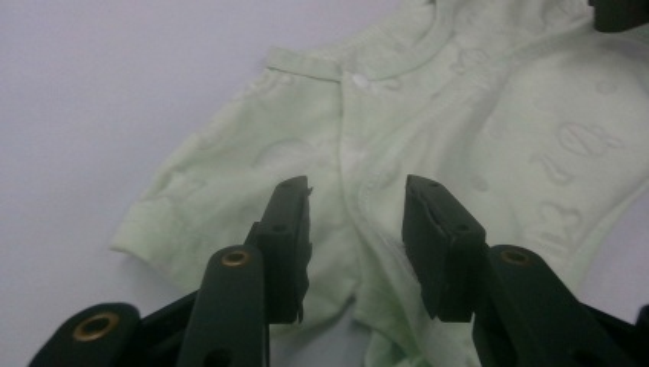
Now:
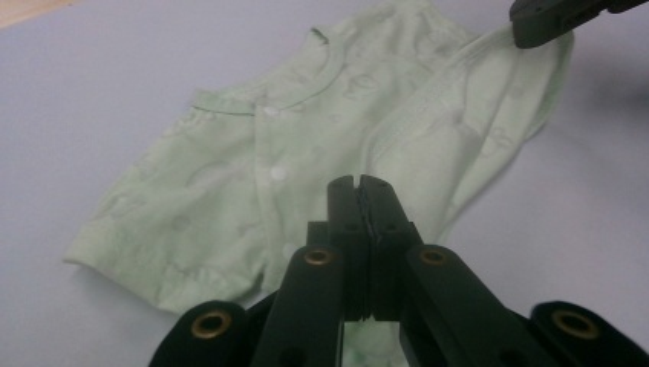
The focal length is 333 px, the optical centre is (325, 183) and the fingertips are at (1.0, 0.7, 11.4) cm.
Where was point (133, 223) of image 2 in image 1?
[193, 209]
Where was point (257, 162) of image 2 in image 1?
[344, 143]
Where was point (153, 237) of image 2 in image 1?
[216, 230]
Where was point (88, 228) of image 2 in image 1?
[139, 210]
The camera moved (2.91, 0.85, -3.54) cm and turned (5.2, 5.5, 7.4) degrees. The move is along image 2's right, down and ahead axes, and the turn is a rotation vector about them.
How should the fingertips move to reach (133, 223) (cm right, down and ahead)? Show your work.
Match in image 1: (193, 209)
Lens distortion: small
Without the rotation = (193, 209) rotated by (-5.2, -5.5, -7.4) degrees = (159, 262)
Shift in y = 262 − 223 = 39 px
Pixels from centre = 262 − 183 = 79 px
Depth = (focal length × move down − pixels from centre × move ahead) ÷ shift = (333 × 0.85 − 79 × (-3.54)) ÷ 39 = (283.05 − (-279.66)) ÷ 39 = 562.71 ÷ 39 = 14.4 cm
Right of the camera = (x − centre x) × depth ÷ focal length = (133 − 325) × 14.4 ÷ 333 = -8.3 cm
Down from the camera = (y − centre y) × depth ÷ focal length = (223 − 183) × 14.4 ÷ 333 = 1.7 cm
Offset = (right, down, depth) − fingertips = (-8.3, 1.7, 14.4) − (1.0, 0.7, 11.4) = (-9.3, 1.0, 3.0) cm
If I closed now, would that point be between the fingertips? no
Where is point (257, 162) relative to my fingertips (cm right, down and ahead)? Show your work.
Match in image 1: (344, 143)
Lens distortion: small
Without the rotation = (344, 143) rotated by (-5.2, -5.5, -7.4) degrees = (309, 173)
Shift in x = 309 − 257 = 52 px
Pixels from centre = 309 − 325 = -16 px
Depth = (focal length × move right − pixels from centre × move ahead) ÷ shift = (333 × 2.91 − (-16) × (-3.54)) ÷ 52 = (969.03 − 56.64) ÷ 52 = 912.39 ÷ 52 = 17.5 cm
Right of the camera = (x − centre x) × depth ÷ focal length = (257 − 325) × 17.5 ÷ 333 = -3.6 cm
Down from the camera = (y − centre y) × depth ÷ focal length = (162 − 183) × 17.5 ÷ 333 = -1.1 cm
Offset = (right, down, depth) − fingertips = (-3.6, -1.1, 17.5) − (1.0, 0.7, 11.4) = (-4.6, -1.8, 6.1) cm
If I closed now, would that point be between the fingertips? no
